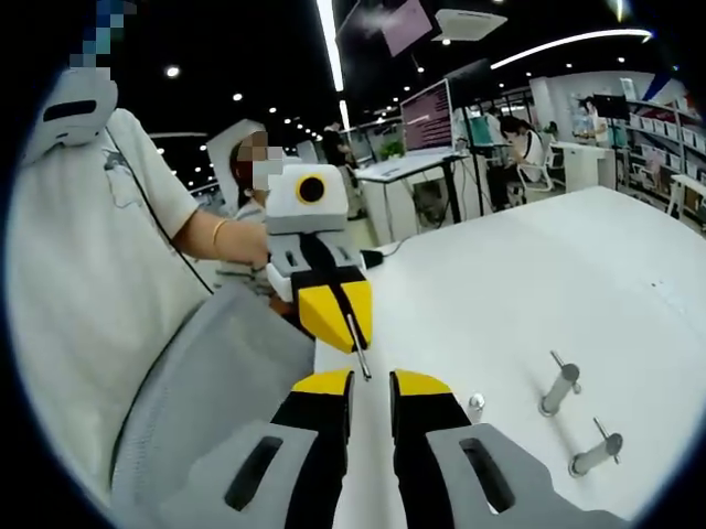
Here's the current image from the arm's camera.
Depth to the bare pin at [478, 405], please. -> I'd say 13.5 cm.
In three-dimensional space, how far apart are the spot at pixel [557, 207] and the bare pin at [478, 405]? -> Approximately 67.5 cm.
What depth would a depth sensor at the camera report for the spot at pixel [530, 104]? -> 337.1 cm, roughly.
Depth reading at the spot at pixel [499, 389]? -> Roughly 19.1 cm from the viewpoint.
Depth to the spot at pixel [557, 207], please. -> Looks like 50.3 cm.
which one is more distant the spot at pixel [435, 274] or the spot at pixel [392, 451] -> The spot at pixel [435, 274] sits farther back.
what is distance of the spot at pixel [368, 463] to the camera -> The spot at pixel [368, 463] sits about 16.4 cm away.
